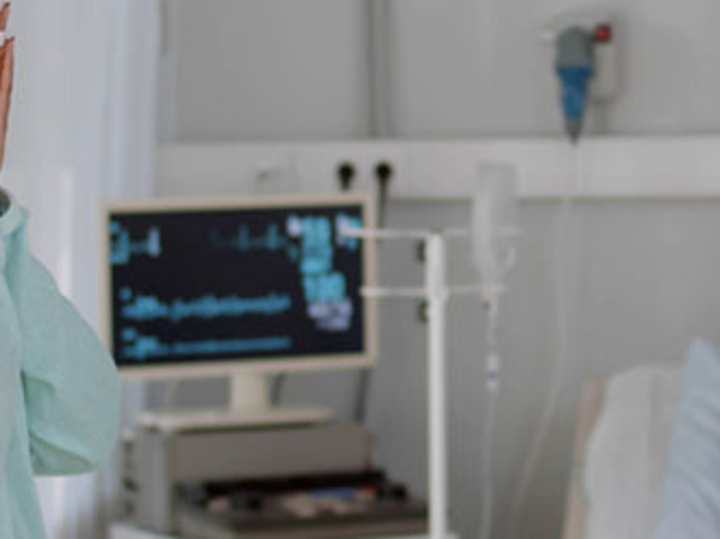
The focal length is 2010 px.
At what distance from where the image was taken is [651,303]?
3.61 meters

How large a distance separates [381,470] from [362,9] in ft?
2.89

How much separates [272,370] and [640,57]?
0.88 m

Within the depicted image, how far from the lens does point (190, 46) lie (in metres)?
3.76

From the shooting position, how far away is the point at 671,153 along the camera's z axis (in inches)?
139

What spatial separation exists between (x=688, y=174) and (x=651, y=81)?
189 mm

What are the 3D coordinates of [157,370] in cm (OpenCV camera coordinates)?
(-32, 16, 326)

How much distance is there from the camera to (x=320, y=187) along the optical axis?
12.0 feet

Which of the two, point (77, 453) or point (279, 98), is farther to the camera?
point (279, 98)

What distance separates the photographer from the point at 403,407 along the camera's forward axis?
3.71 m

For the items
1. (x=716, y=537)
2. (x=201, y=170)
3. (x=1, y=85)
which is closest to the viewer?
(x=1, y=85)

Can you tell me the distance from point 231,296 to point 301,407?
1.16ft

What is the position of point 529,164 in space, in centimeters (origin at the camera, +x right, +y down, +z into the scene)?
(30, -19, 359)

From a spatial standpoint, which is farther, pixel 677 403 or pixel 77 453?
pixel 677 403

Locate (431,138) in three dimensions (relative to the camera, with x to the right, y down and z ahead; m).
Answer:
(0.13, -0.24, 3.67)

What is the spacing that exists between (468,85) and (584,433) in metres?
0.69

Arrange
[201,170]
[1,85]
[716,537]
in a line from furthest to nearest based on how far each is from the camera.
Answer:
[201,170] > [716,537] > [1,85]

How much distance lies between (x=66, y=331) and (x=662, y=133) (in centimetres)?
221

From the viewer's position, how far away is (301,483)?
130 inches

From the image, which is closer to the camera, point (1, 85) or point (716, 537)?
point (1, 85)

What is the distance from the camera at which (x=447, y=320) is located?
12.1ft

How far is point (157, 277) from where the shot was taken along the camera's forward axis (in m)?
3.28

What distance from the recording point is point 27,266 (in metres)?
1.53
